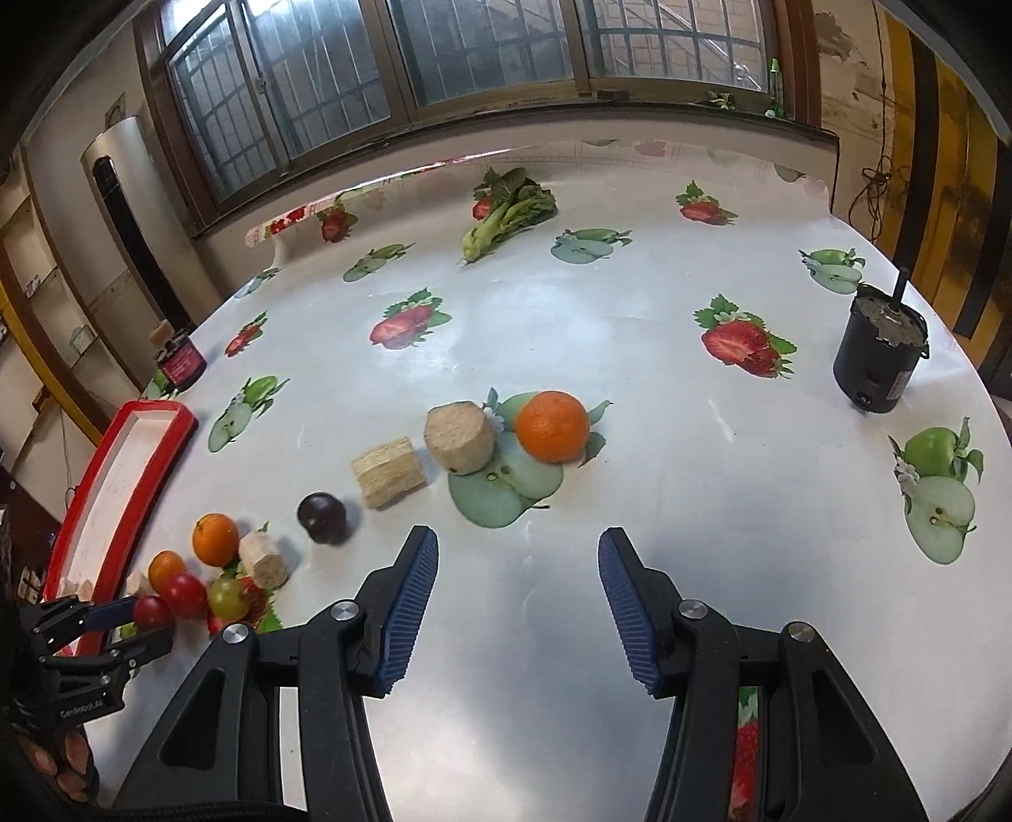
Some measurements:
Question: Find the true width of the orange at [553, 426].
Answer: 3.7 cm

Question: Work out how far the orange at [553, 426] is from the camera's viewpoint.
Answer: 18.3 cm

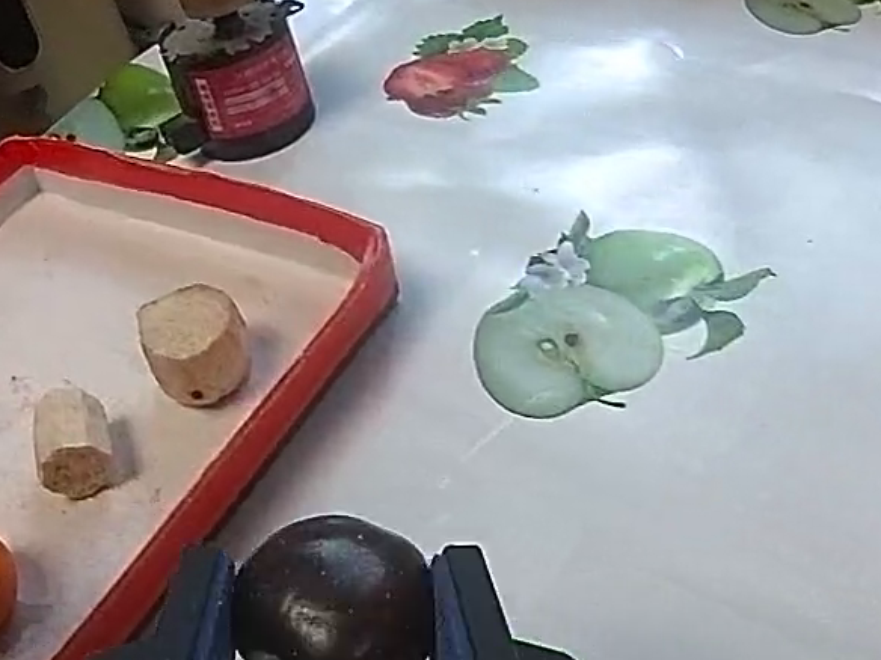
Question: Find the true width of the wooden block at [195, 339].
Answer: 3.2 cm

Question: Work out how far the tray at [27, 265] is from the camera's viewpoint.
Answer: 37.5 cm

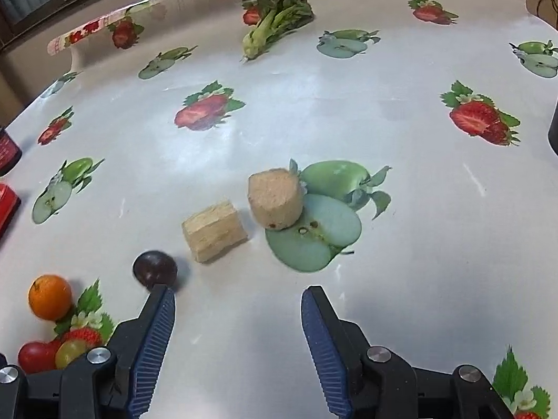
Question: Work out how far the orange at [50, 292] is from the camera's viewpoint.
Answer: 19.3 cm

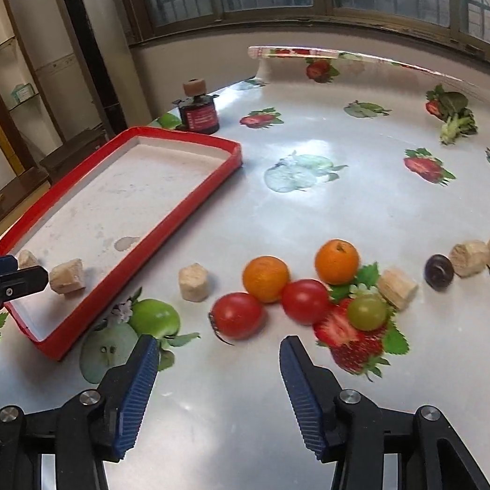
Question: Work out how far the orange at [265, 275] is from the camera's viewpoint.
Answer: 19.7 cm

